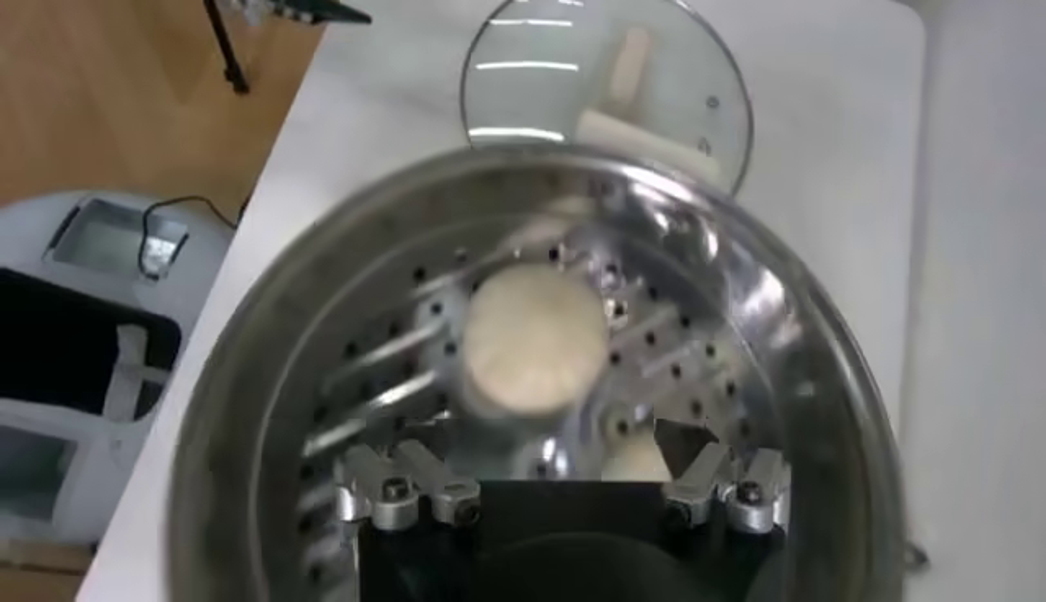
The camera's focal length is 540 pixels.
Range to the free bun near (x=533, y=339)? approx. 25.6 cm
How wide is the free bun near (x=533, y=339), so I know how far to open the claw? approx. 7.3 cm
